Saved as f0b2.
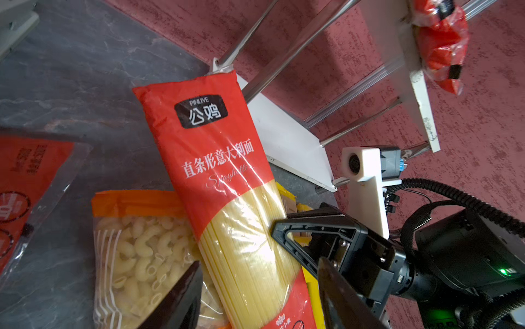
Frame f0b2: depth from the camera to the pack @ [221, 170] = 15.5 centimetres.
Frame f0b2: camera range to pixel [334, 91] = 80.1 centimetres.
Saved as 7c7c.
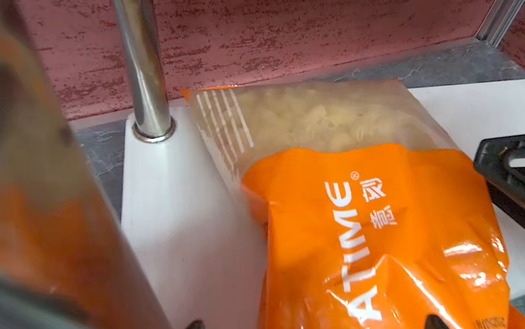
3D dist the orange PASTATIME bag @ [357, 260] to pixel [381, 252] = 1.3 centimetres.
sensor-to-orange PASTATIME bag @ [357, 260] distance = 15.9 centimetres.
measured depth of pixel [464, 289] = 16.0 centimetres.
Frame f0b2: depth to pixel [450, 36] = 18.2 centimetres.
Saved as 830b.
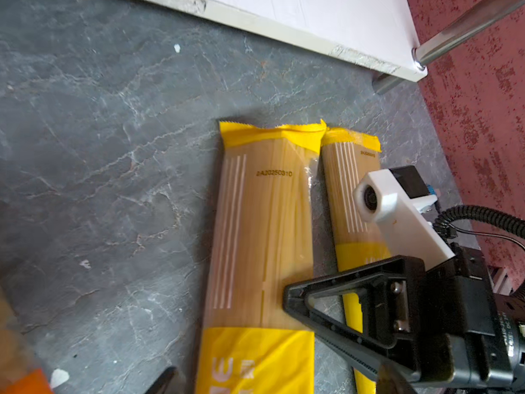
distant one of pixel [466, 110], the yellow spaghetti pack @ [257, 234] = Pixel [466, 110].
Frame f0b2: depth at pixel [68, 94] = 24.8 centimetres.
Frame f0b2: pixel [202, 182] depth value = 14.8 centimetres.
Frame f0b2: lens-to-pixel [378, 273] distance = 15.5 centimetres.
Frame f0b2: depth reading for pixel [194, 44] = 48.6 centimetres.
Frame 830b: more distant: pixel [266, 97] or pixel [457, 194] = Pixel [457, 194].
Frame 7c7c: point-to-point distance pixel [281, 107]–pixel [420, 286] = 12.3 centimetres.
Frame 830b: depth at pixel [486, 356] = 12.5 centimetres.
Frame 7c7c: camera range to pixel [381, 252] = 16.1 centimetres.
